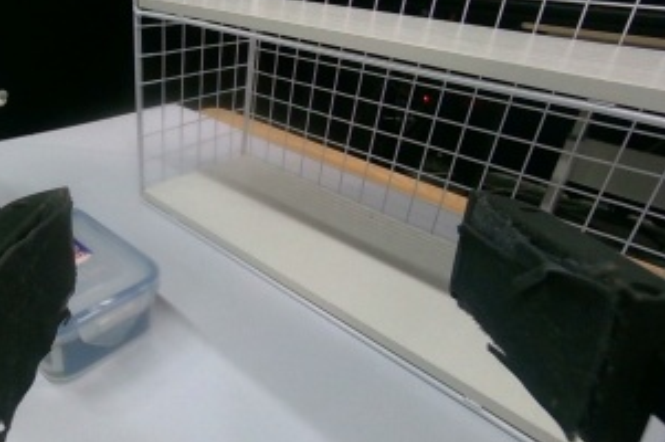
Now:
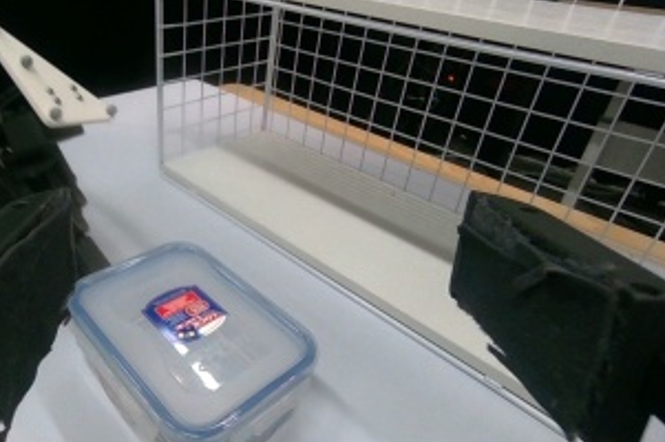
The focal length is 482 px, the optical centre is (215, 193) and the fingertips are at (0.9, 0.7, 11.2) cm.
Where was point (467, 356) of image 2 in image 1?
[447, 378]
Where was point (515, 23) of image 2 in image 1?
[479, 54]
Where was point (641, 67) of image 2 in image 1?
[595, 97]
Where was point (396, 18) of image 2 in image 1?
[367, 49]
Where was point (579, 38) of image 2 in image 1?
[537, 70]
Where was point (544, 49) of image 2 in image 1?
[507, 80]
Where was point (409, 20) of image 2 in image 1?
[380, 52]
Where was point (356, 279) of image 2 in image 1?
[335, 301]
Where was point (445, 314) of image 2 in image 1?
[425, 336]
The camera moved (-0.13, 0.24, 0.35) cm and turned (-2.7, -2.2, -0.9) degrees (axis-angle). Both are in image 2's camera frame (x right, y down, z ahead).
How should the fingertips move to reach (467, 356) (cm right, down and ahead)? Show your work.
Match in image 1: (447, 378)
Lens distortion: small
Without the rotation = (447, 378) rotated by (2.7, 2.2, 0.9) degrees = (463, 359)
Shift in x = 463 - 467 = -4 px, too small to triangulate
Depth ≈ 29.4 cm
Right of the camera = (x - centre x) × depth / focal length = (467 - 215) × 29.4 / 482 = 15.4 cm
Down from the camera = (y - centre y) × depth / focal length = (356 - 193) × 29.4 / 482 = 9.9 cm
Offset = (right, down, depth) - fingertips = (15.4, 9.9, 29.4) - (0.9, 0.7, 11.2) = (14.5, 9.2, 18.2) cm
Would closing now pinch that exact spot? no
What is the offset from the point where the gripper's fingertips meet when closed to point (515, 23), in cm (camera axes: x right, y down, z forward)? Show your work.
Match in image 1: (479, 54)
Lens distortion: small
Without the rotation = (479, 54) rotated by (2.7, 2.2, 0.9) degrees = (510, 30)
Shift in y = 30 - 23 = 7 px, too small to triangulate
Depth ≈ 22.9 cm
Right of the camera ≈ 14.4 cm
Down from the camera ≈ -8.2 cm
Offset = (right, down, depth) - fingertips = (14.4, -8.2, 22.9) - (0.9, 0.7, 11.2) = (13.5, -8.9, 11.7) cm
Would closing now pinch that exact spot? no
